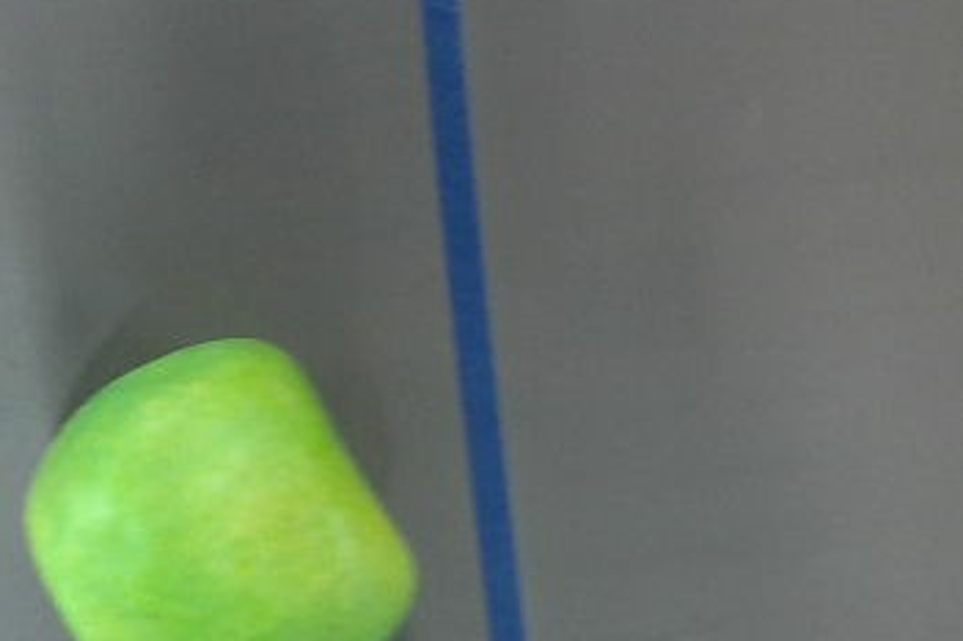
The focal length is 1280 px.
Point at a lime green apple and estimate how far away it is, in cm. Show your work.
Location: (226, 568)
Opposite edges: (70, 626), (352, 460)
Size in the image = sqrt((352 - 70)**2 + (626 - 460)**2) = 327 px
True size ~ 6.5 cm
Distance = focal length * true size / size in the image = 1280 * 6.5 / 327 = 25.4 cm
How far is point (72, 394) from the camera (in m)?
0.310
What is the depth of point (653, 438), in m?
0.340
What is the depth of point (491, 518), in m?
0.334
